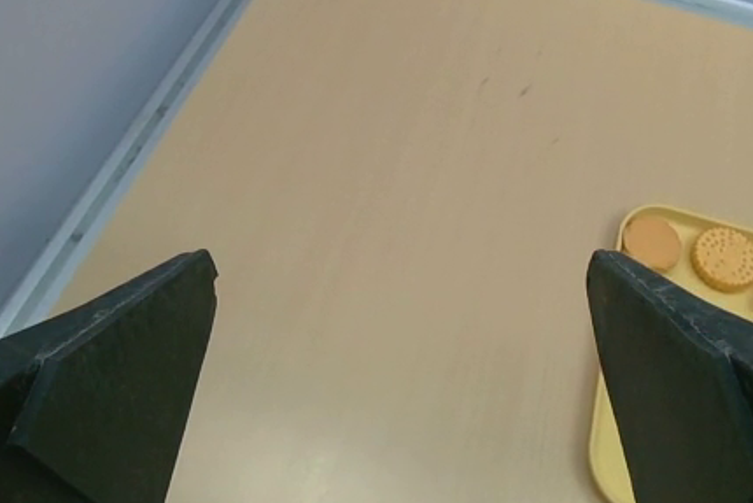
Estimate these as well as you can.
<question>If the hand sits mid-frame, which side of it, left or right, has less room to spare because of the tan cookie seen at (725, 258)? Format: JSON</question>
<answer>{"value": "right"}</answer>
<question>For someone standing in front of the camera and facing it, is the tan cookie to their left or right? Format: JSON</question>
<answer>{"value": "left"}</answer>
